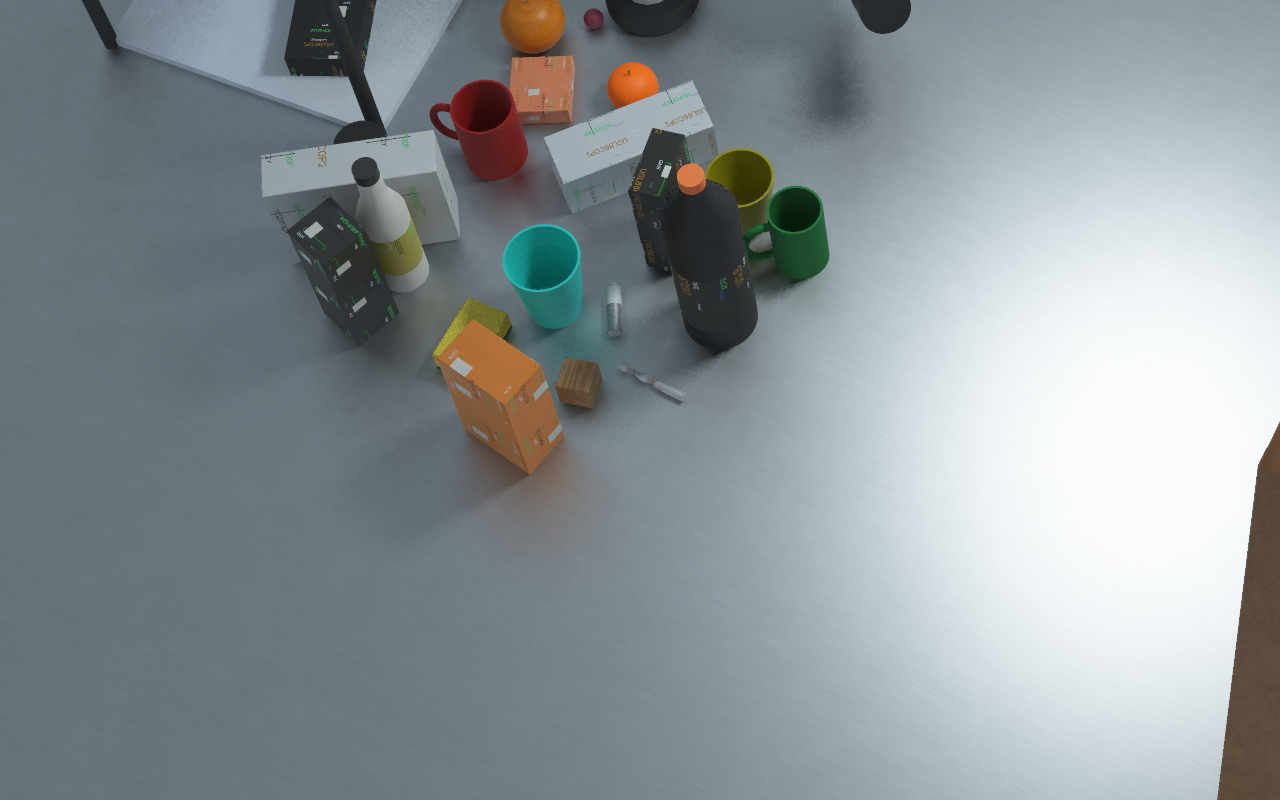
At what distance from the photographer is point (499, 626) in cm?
329.6

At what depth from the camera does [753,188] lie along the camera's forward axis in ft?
11.470

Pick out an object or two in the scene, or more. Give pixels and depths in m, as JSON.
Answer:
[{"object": "cup", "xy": [745, 183], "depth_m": 3.492}]

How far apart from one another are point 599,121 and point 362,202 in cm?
32.2

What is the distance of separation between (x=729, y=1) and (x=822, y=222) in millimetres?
412

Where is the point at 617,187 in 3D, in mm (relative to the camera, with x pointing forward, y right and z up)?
(3528, -27, 256)

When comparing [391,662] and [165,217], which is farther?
[165,217]

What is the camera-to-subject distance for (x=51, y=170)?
3672mm

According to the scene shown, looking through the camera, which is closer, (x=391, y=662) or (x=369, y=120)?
(x=391, y=662)

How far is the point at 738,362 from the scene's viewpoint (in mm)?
3415

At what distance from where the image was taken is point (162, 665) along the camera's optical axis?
3.328 meters

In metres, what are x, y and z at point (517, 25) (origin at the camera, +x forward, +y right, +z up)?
(3.603, -0.151, 0.460)

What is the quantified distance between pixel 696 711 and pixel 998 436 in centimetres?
47.0

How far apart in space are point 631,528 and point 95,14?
3.241 ft

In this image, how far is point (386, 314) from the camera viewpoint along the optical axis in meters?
3.488

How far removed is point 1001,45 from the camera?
140.74 inches

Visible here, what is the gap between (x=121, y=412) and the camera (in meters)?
3.492
